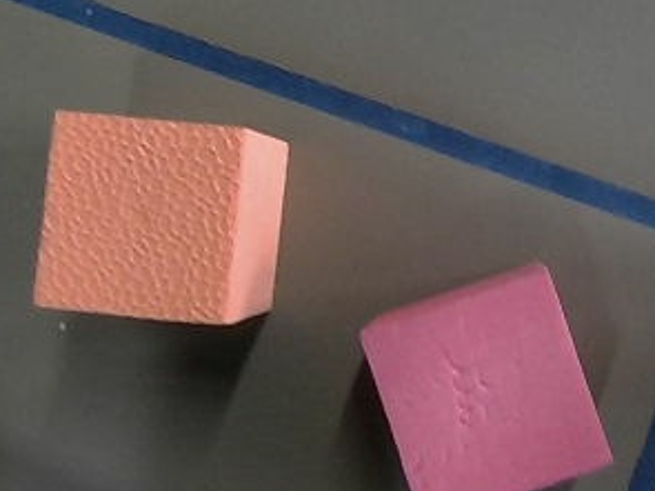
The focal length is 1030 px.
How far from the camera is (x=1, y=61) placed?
38.6 centimetres

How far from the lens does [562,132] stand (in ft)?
1.16

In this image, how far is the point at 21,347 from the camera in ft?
1.27

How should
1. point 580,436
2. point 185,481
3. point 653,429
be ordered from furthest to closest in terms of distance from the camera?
point 185,481 → point 653,429 → point 580,436

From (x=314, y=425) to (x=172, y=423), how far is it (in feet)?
0.17

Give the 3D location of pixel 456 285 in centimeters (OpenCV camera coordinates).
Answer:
(4.6, 1.4, 36.2)

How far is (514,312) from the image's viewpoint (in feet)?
0.99

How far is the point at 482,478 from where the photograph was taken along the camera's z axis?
30.5 centimetres

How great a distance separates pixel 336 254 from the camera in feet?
1.21

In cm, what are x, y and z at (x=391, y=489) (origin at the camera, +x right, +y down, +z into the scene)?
(2.3, 8.6, 36.8)

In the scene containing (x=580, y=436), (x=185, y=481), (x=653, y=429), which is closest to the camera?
(x=580, y=436)

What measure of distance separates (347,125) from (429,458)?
0.12 meters

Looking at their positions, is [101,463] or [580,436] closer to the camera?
[580,436]

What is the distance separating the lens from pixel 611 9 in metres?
0.35

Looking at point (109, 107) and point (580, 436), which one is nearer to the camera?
point (580, 436)

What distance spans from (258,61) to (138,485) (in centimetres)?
15.8

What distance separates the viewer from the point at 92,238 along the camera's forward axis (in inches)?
12.58

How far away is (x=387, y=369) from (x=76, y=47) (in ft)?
0.56

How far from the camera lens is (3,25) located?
0.39m

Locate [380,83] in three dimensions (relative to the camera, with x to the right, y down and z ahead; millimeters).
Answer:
(19, -58, 364)

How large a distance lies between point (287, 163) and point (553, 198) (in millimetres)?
96

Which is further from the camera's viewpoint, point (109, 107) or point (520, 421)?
point (109, 107)

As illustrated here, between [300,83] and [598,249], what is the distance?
4.78 inches
